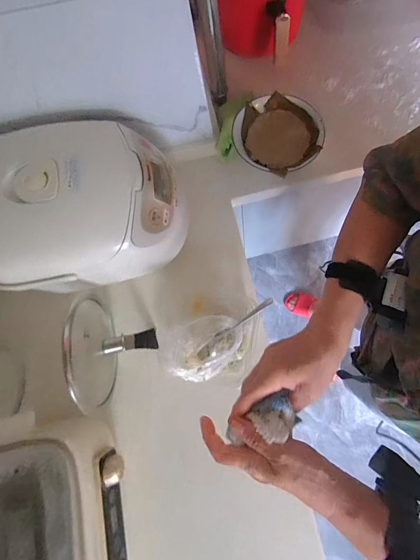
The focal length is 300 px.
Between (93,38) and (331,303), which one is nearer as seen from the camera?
(331,303)

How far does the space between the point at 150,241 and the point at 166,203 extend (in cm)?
7.3

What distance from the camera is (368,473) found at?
4.010 feet

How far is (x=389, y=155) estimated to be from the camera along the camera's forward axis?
32.0cm

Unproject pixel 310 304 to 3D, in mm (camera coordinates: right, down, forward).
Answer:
(464, 91, 1349)

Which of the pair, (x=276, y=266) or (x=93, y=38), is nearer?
(x=93, y=38)

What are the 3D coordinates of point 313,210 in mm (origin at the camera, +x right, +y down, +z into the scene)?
(450, -313, 1217)

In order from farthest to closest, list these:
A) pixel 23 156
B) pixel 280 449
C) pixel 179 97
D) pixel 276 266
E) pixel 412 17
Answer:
pixel 276 266, pixel 412 17, pixel 179 97, pixel 23 156, pixel 280 449

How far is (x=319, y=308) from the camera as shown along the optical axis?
350mm

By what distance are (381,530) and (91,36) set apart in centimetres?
67.7

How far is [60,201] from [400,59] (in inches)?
33.85

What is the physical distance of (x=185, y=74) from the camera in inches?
18.94

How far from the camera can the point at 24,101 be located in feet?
1.57

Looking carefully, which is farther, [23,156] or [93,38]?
[23,156]

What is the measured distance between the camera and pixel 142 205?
1.509ft

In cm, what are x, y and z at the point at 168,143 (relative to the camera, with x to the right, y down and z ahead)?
(-8.6, -30.4, 63.0)

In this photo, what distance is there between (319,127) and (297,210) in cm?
64.9

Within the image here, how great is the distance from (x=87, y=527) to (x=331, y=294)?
451 millimetres

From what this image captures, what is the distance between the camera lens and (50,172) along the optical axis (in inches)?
17.73

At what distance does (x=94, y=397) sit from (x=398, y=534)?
0.41m

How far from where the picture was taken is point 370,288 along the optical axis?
352 mm

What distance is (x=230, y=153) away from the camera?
64.5 centimetres

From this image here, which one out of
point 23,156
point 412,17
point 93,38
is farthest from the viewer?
point 412,17
